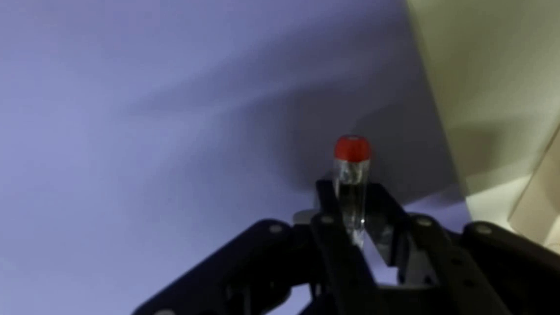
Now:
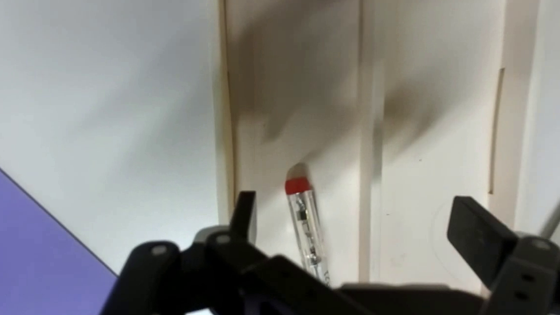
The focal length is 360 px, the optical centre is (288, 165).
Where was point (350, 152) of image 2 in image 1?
out of view
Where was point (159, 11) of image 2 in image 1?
out of view
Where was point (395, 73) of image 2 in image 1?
out of view
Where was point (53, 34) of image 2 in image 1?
out of view
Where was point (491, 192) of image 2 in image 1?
out of view
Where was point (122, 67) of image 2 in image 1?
out of view
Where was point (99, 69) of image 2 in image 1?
out of view
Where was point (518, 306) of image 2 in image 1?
on the gripper
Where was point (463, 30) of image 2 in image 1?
out of view
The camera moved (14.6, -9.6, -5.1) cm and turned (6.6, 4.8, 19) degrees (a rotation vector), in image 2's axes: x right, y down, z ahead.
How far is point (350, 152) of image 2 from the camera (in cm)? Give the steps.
Match in image 1: out of view, so can't triangulate
Depth by eye ≈ 22.9 cm
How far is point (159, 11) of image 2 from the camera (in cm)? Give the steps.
Match in image 1: out of view, so can't triangulate
Depth by eye ≈ 20.1 cm
